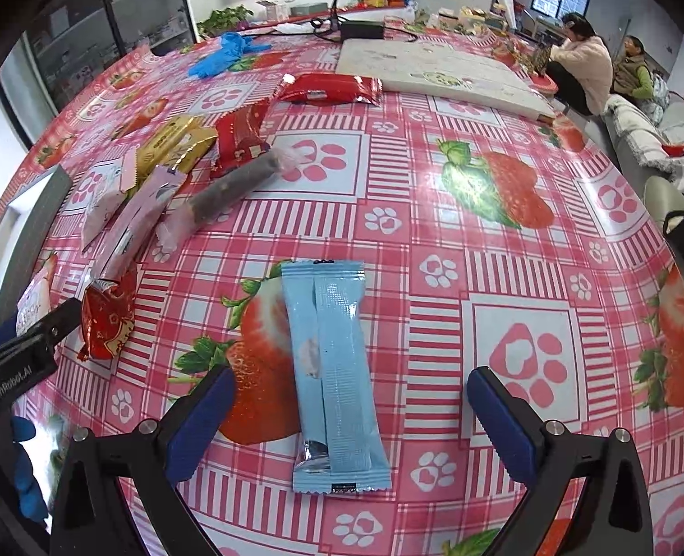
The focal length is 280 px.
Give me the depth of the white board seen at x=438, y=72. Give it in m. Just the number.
0.228
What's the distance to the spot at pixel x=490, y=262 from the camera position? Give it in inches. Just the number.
5.2
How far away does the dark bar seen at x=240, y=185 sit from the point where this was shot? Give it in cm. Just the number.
14.7
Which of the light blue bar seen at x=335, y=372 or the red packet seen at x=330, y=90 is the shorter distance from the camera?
light blue bar
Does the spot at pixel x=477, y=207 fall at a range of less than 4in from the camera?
No
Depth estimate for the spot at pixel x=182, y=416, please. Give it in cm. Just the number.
6.8
